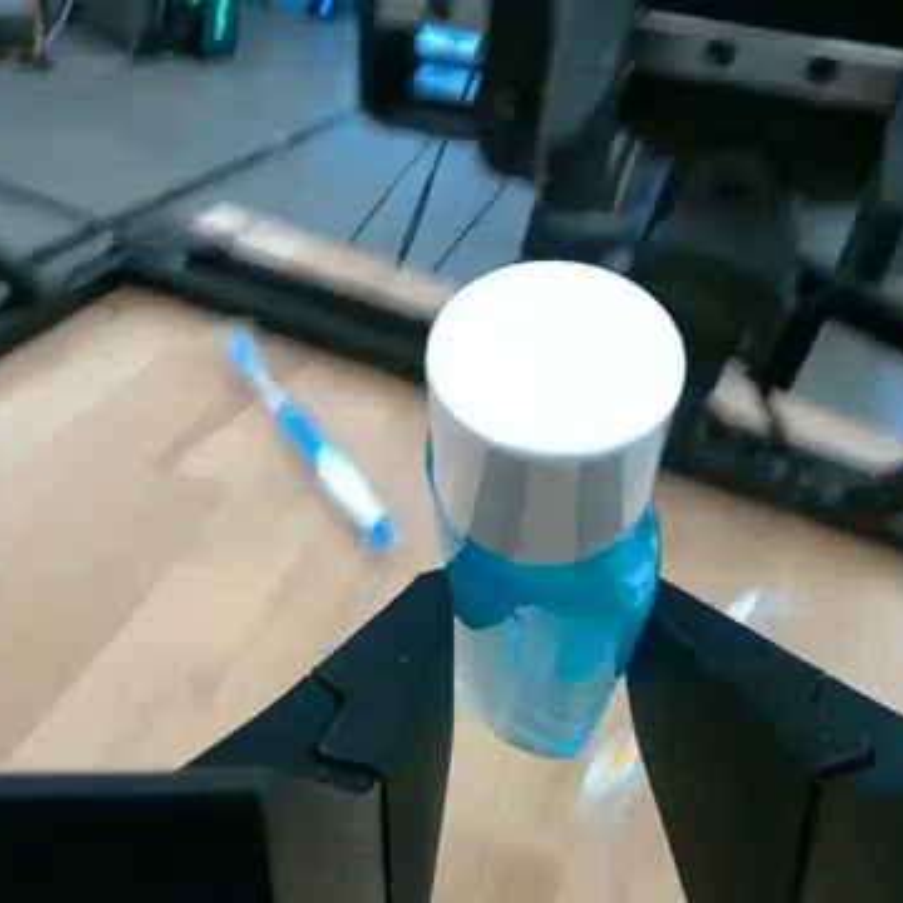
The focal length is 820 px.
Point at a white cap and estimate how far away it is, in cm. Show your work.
Location: (558, 342)
Edge pixels: (555, 262), (555, 560)
Size in the image = 560 − 262 = 298 px
True size ≈ 2.8 cm
Distance from the camera = focal length × true size ÷ size in the image = 820 × 2.8 ÷ 298 = 7.7 cm
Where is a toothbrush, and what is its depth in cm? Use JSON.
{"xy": [339, 477], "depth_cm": 41.5}
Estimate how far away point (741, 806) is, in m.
0.071
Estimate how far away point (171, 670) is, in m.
0.310
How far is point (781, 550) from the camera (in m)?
0.475
